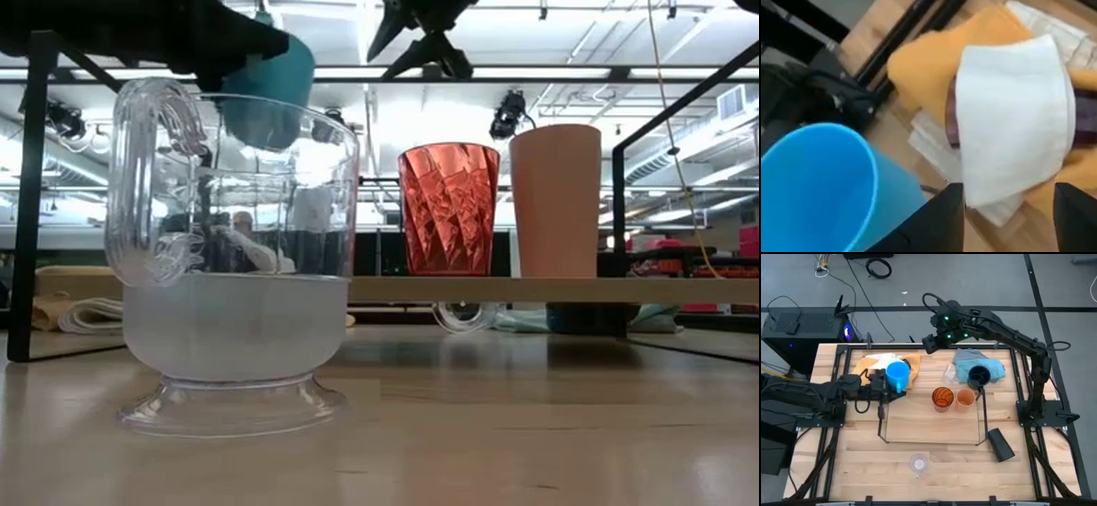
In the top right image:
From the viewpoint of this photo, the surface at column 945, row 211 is 85 millimetres away.
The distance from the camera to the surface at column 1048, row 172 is 365 millimetres.
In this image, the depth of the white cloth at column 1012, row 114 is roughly 357 millimetres.
